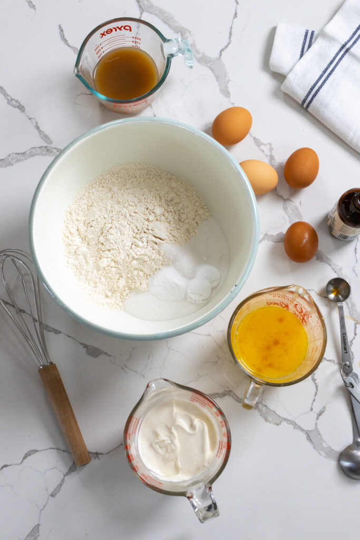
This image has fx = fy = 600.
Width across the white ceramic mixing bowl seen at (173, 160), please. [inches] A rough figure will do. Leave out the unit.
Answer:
10
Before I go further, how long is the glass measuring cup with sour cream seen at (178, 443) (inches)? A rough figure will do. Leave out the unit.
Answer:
7
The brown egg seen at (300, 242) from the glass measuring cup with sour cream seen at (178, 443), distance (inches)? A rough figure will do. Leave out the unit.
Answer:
11
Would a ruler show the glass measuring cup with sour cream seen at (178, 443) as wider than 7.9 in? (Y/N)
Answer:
N
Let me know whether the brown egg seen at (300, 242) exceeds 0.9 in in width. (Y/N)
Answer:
Y
